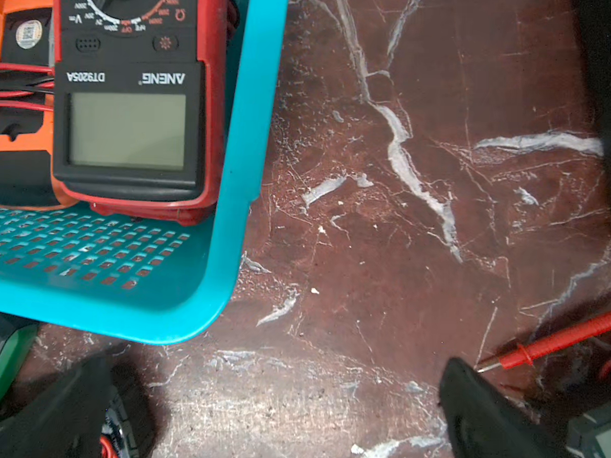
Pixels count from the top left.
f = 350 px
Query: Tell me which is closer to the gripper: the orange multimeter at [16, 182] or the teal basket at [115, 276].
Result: teal basket
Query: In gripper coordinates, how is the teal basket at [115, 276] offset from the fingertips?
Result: left by 7.8 cm, down by 2.9 cm, forward by 7.1 cm
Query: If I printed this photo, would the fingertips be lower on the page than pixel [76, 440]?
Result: no
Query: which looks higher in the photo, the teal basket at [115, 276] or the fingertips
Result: the teal basket at [115, 276]
